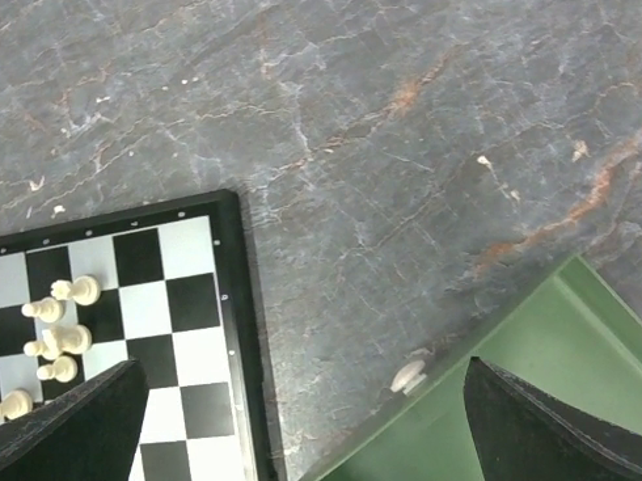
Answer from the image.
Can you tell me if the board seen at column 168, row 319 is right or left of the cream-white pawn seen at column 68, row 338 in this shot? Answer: right
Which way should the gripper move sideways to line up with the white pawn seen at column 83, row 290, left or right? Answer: left
